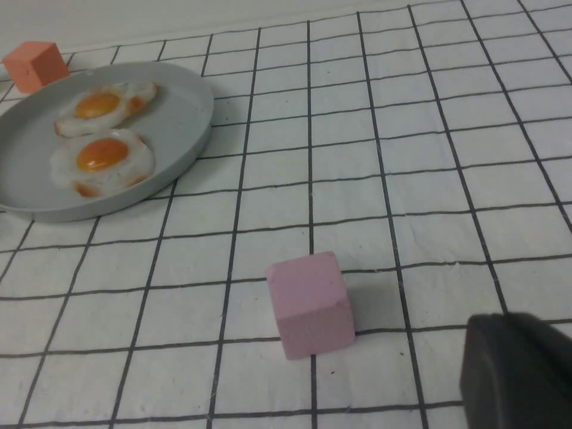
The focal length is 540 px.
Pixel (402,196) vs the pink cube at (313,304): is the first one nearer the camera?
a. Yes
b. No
b
